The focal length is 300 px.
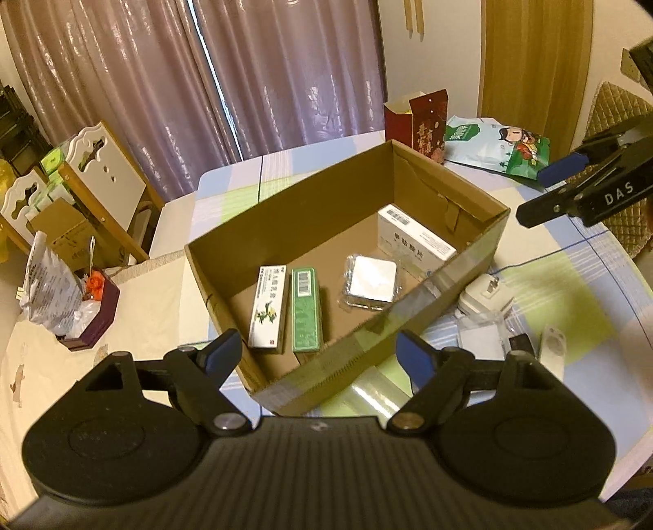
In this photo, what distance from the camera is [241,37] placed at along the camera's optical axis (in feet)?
3.54

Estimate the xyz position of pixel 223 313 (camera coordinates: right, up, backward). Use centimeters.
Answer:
(-11.0, -6.1, -33.4)

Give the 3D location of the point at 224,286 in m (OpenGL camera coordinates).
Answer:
(-0.135, -0.038, -0.415)

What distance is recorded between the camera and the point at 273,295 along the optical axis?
0.40 meters

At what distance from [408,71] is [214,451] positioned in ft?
4.34

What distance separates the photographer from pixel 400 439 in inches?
2.13

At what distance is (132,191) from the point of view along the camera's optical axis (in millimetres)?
1029

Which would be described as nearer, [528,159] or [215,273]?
[215,273]

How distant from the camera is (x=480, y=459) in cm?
4.3

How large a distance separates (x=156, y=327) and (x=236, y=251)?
20.63 inches

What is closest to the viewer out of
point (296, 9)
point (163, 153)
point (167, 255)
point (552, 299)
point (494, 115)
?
point (552, 299)

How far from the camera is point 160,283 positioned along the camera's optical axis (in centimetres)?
83.1

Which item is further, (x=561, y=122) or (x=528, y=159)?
(x=561, y=122)

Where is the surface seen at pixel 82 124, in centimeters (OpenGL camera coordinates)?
(-129.7, 74.1, -115.7)

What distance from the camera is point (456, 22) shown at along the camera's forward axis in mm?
583

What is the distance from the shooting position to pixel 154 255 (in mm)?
1014

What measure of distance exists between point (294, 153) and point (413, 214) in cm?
33.1

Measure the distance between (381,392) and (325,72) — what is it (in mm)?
1434

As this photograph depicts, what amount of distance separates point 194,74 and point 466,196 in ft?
4.48

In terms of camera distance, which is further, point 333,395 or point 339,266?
point 339,266

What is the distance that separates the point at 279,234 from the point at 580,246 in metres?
0.50

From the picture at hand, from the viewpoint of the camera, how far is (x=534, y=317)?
33.0cm

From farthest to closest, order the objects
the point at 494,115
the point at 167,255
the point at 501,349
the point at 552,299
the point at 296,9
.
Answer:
the point at 296,9 > the point at 167,255 > the point at 494,115 > the point at 552,299 > the point at 501,349
